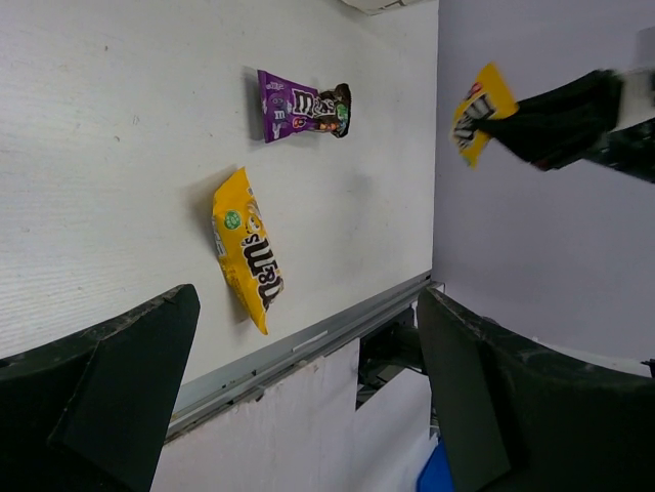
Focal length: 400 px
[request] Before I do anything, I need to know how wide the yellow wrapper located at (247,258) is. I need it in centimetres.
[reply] 4.3 centimetres
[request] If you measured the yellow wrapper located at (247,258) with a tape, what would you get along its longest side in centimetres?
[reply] 11.8 centimetres
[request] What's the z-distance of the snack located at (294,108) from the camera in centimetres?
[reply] 37.2 centimetres
